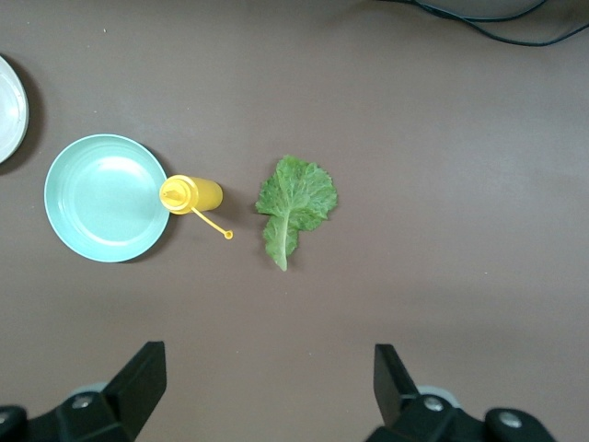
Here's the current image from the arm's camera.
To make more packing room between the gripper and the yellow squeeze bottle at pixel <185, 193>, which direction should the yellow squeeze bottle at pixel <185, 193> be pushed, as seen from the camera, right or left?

Left.

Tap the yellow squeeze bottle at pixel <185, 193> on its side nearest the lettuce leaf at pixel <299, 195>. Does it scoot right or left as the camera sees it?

Left.

